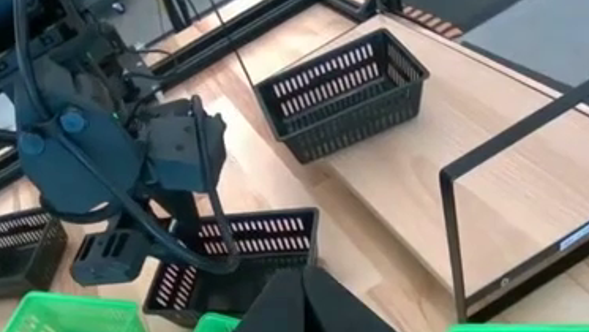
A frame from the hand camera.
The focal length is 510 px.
[request] Work out how far the spot at pixel (251, 242) is from the camera's viewpoint. Roughly is fine.
[reply] ~52 cm
[request] How far into the scene is the spot at pixel (409, 29), counting from the camera? Roughly is fine.
[reply] ~67 cm
[request] For this photo, is the spot at pixel (572, 73) or the spot at pixel (528, 277) closer to the camera?
[reply] the spot at pixel (528, 277)
[request] Quick one: depth of the spot at pixel (449, 0)? Roughly is fine.
[reply] ~241 cm
[request] Compute the norm of the vector from the spot at pixel (449, 0) to the spot at pixel (572, 73). Roughly is fine.
[reply] ~76 cm
[request] what's the real distance the spot at pixel (71, 218) to the spot at pixel (155, 76)
Roughly is fine.
[reply] ~60 cm
[request] The spot at pixel (155, 76) — depth? Roughly is fine.
[reply] ~86 cm
